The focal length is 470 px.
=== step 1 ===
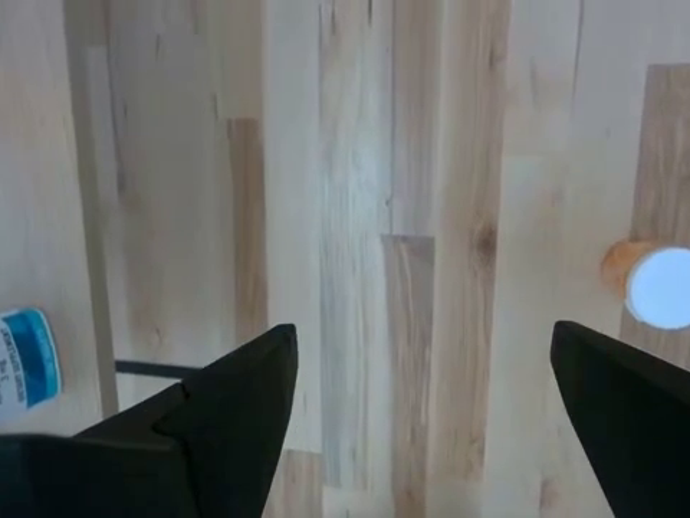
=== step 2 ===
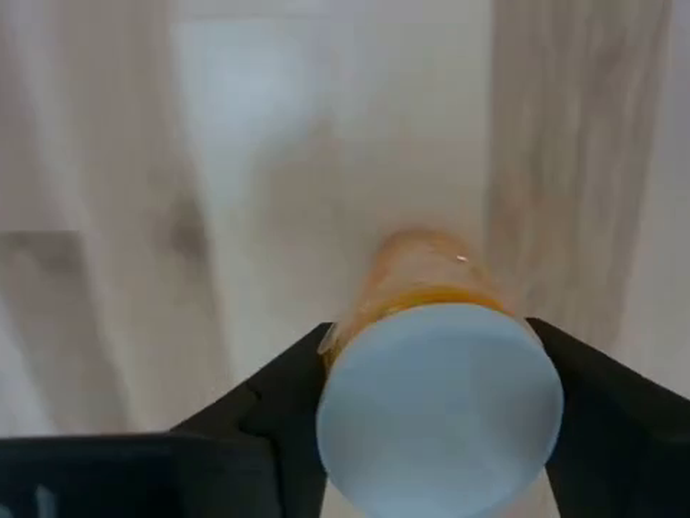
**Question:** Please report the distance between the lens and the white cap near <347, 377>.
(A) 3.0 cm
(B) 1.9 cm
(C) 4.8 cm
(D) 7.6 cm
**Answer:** D

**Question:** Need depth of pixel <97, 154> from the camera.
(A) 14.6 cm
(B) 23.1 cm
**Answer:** A

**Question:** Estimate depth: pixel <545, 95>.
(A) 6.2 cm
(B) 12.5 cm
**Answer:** B

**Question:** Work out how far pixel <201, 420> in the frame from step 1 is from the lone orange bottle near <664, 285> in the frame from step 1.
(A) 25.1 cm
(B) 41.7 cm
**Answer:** A

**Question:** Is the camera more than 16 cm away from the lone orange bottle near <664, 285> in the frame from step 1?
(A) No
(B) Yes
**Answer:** B

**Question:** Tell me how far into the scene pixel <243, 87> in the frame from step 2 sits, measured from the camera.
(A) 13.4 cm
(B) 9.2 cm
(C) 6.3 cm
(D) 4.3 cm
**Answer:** A

